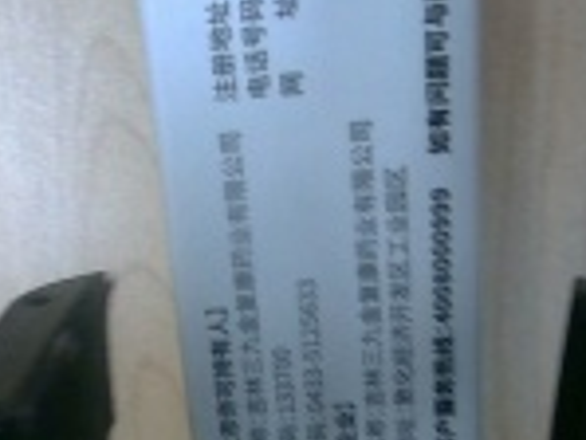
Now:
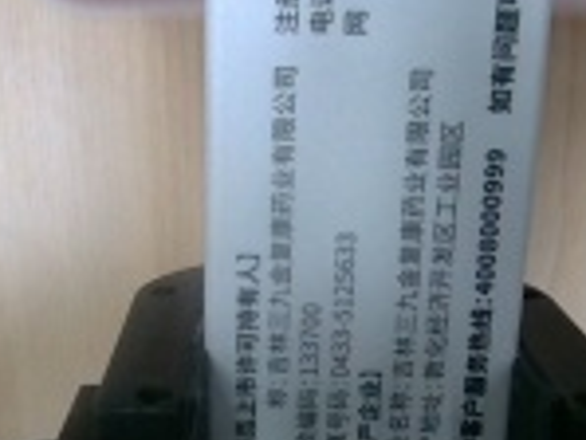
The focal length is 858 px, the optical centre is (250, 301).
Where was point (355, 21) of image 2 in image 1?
moved
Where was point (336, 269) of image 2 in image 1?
moved
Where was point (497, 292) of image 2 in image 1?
moved
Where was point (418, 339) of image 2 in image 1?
moved
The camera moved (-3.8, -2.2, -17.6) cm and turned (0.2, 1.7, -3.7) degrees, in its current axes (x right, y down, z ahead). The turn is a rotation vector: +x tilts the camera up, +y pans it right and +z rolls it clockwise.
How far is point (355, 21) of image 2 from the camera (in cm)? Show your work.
Same point in image 1: it moved, so can't triangulate
Depth ≈ 7.4 cm
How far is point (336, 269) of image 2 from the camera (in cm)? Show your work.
Same point in image 1: it moved, so can't triangulate
Depth ≈ 8.0 cm
